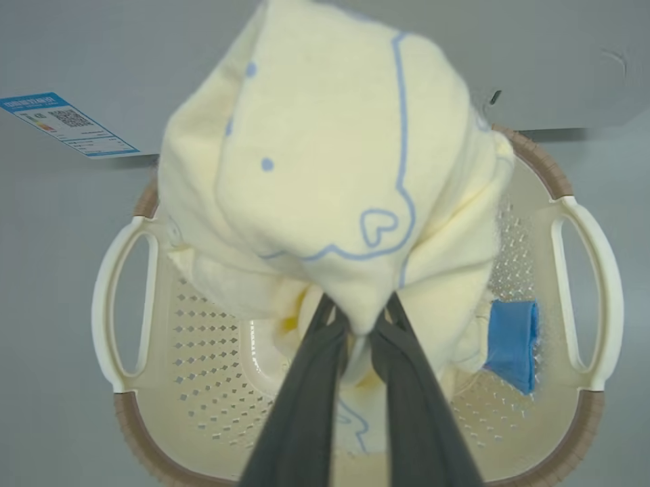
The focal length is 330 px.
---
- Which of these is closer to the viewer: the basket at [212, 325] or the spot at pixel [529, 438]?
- Of the two, the basket at [212, 325] and the spot at pixel [529, 438], the one nearest the camera is the spot at pixel [529, 438].
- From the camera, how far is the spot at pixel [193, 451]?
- The camera sees the spot at pixel [193, 451] at a depth of 0.20 m.
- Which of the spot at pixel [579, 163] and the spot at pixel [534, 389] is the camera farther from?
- Of the pair the spot at pixel [579, 163] and the spot at pixel [534, 389], the one farther out is the spot at pixel [579, 163].
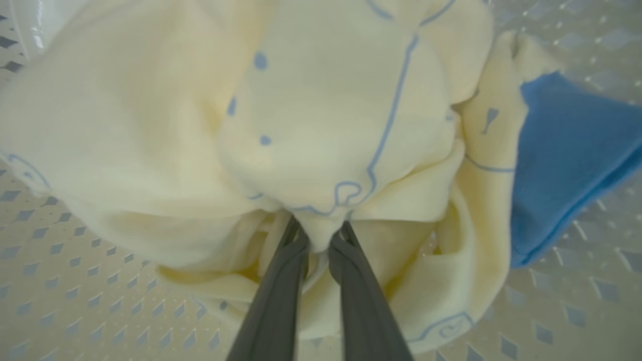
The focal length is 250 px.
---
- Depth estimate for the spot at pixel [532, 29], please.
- From where the picture was taken, the spot at pixel [532, 29] is about 0.17 m away.
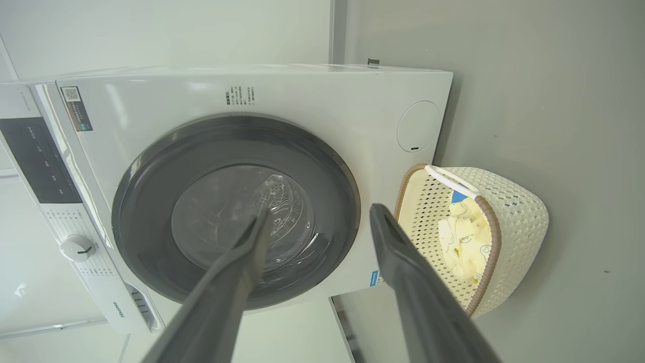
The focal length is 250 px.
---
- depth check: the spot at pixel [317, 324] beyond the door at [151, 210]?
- Yes.
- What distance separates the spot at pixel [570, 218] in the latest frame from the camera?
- Relative to the camera, the spot at pixel [570, 218] in the latest frame sits at a depth of 0.35 m.
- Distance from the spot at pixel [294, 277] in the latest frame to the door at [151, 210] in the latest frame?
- Taking depth into account, the door at [151, 210] in the latest frame and the spot at pixel [294, 277] in the latest frame are 0.34 m apart.
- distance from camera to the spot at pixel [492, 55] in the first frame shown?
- The estimated depth of the spot at pixel [492, 55] in the first frame shown from the camera is 0.22 m.
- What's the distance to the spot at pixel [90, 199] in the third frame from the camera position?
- The camera is separated from the spot at pixel [90, 199] in the third frame by 0.41 m.
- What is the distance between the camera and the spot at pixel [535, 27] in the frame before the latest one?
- Relative to the camera, the spot at pixel [535, 27] in the frame before the latest one sits at a depth of 0.17 m.
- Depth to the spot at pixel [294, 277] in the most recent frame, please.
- The camera sees the spot at pixel [294, 277] in the most recent frame at a depth of 0.60 m.
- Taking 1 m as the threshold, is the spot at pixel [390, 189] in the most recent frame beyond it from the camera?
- No.
